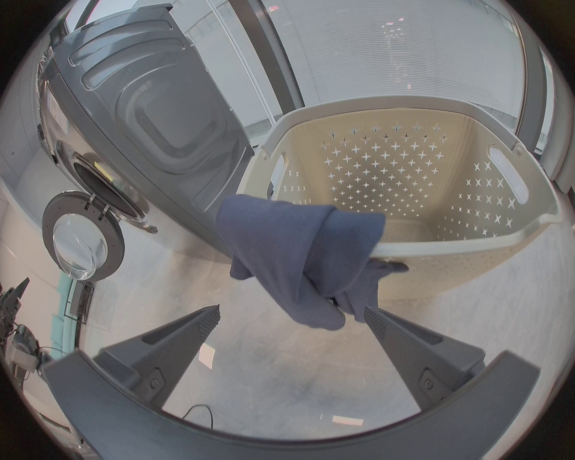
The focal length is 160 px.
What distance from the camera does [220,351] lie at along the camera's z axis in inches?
15.38

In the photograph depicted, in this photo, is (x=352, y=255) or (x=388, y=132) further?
(x=388, y=132)

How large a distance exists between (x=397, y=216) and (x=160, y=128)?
25.20 inches

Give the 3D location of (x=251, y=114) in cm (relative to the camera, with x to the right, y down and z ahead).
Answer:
(-21.7, -67.7, 78.1)

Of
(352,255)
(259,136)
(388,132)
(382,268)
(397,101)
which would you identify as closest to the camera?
(352,255)

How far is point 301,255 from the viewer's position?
96mm

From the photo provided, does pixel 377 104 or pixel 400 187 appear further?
pixel 400 187

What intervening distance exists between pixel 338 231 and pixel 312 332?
36.9 cm

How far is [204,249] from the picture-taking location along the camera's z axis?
44.1 cm

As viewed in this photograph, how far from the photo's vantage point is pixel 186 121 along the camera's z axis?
0.287 metres

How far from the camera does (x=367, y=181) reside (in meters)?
0.336

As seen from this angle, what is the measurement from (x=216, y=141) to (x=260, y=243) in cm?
41.7

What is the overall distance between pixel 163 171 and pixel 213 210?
163mm

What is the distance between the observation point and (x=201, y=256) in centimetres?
58.5

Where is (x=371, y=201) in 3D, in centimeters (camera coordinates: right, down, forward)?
(22.6, -7.3, 38.9)

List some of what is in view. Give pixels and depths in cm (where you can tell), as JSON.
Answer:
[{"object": "garment", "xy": [293, 251], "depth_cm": 9.7}, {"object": "basket", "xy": [467, 240]}]

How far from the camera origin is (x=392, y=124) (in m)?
0.213

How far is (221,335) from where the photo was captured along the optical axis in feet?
1.381
